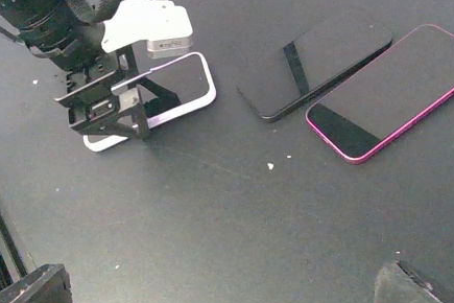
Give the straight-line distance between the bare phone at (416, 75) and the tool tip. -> It's 32.1 centimeters.
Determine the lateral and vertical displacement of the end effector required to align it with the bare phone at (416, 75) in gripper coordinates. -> Go 16.9 centimeters right and 3.0 centimeters down.
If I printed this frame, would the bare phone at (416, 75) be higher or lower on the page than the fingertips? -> In the frame, the bare phone at (416, 75) appears higher than the fingertips.
